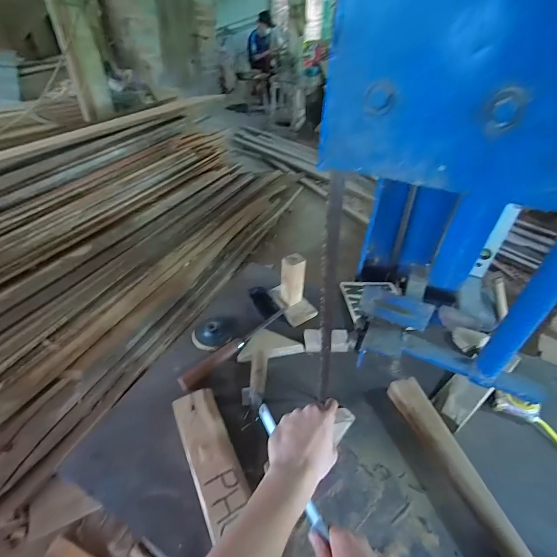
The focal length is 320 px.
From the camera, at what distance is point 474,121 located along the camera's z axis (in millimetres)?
232

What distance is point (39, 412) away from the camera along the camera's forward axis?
1.16 metres

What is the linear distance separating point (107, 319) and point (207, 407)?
0.92 metres

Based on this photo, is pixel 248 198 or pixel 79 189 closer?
pixel 79 189

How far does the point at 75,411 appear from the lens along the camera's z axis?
1.20 meters

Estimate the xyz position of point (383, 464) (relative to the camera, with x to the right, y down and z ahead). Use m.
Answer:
(0.182, 0.320, 0.553)

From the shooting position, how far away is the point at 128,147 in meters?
1.62

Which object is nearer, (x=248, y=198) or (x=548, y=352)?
(x=548, y=352)

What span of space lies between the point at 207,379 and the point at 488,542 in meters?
0.52

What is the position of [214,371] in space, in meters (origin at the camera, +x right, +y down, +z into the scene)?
(-0.131, 0.191, 0.663)

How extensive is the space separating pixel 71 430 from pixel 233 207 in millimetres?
1370

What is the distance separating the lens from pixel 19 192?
1.25m

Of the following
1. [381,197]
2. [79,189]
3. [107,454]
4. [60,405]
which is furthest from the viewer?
[79,189]

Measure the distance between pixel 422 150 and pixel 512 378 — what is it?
0.32 m

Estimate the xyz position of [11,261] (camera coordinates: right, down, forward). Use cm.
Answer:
(-98.4, -6.3, 118.2)

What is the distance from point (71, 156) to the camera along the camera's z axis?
1421mm

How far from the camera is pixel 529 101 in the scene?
8.44 inches

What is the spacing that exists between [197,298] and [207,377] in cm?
108.1

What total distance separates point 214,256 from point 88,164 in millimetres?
736

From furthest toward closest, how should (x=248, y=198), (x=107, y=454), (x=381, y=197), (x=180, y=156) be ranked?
(x=248, y=198) → (x=180, y=156) → (x=381, y=197) → (x=107, y=454)

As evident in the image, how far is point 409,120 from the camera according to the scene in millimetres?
252

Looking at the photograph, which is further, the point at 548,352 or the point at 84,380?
the point at 84,380

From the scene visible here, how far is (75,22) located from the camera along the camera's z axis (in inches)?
69.53
